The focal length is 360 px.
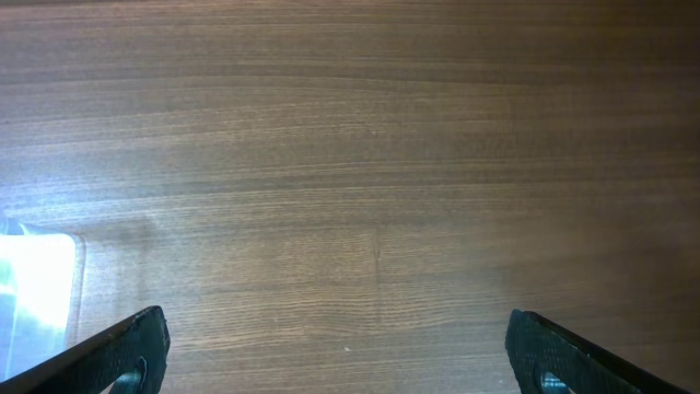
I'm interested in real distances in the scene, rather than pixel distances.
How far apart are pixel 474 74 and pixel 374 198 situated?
19.0 cm

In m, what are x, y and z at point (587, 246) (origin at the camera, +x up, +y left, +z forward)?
(-0.055, -0.259, 0.378)

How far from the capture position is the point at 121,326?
0.077 meters

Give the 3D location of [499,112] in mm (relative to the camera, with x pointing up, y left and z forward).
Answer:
(95, -174, 404)

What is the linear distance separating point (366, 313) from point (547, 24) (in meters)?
0.407

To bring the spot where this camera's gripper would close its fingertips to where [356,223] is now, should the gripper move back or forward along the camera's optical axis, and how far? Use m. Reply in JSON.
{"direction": "forward", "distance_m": 0.272}

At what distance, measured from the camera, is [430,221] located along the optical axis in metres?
0.372

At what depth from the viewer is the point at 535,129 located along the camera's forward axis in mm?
402

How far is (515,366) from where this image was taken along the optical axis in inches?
3.60

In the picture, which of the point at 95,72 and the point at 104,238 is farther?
the point at 95,72

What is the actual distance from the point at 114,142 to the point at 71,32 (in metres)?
0.143

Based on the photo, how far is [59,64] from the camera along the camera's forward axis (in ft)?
1.256

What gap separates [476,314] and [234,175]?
285 mm

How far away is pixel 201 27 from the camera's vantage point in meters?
0.402

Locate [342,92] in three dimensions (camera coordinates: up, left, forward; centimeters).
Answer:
(11.5, 0.4, 39.7)

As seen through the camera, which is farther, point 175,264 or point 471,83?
point 471,83

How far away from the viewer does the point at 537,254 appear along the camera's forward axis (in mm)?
372

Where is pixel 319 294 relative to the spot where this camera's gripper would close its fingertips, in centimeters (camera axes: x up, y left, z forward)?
(-6.3, 2.6, 25.5)

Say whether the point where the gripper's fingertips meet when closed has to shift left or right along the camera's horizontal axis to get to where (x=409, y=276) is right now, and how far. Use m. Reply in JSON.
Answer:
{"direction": "right", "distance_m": 0.064}

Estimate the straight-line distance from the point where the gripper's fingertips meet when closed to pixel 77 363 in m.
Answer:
0.058

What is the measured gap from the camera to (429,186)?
380mm

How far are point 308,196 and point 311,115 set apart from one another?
90 mm

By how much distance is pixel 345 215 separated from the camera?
368 mm

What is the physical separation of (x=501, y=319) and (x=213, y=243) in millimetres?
299
